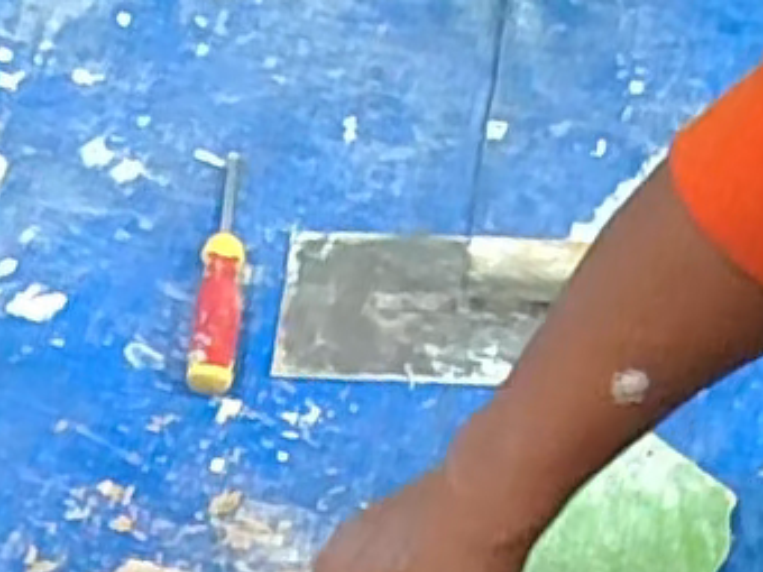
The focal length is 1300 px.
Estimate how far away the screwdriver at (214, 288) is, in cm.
84.0
